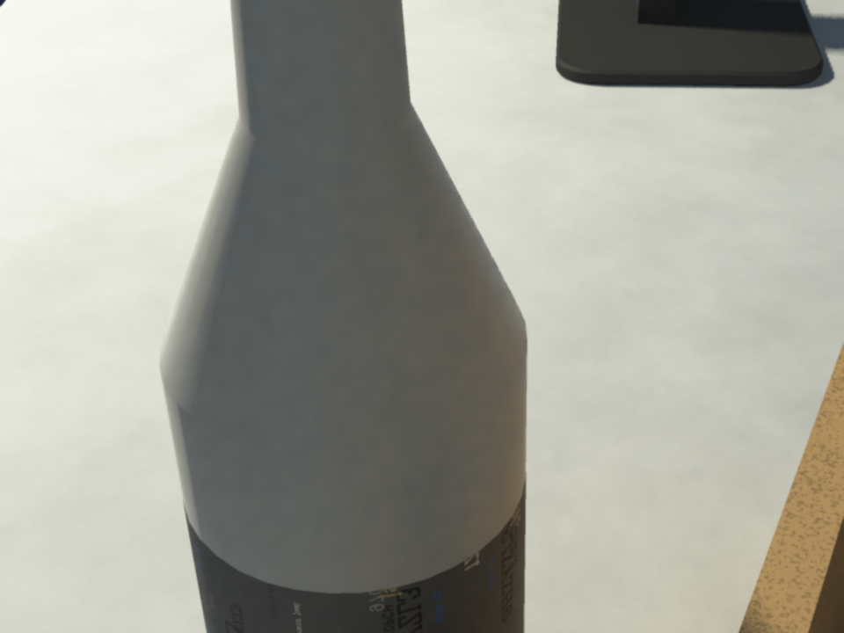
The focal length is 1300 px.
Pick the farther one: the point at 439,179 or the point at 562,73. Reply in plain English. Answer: Comparing the point at 439,179 with the point at 562,73, the object at greater depth is the point at 562,73.
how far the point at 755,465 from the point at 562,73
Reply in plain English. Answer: The distance of the point at 755,465 from the point at 562,73 is about 39 centimeters.
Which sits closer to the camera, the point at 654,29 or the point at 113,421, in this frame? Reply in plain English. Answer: In the depth comparison of the point at 654,29 and the point at 113,421, the closer one is the point at 113,421.
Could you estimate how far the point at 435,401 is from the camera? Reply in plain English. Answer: The point at 435,401 appears at a camera distance of 24 centimeters.
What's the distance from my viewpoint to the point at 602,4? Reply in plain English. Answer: Seen from the camera, the point at 602,4 lies at a depth of 92 centimeters.
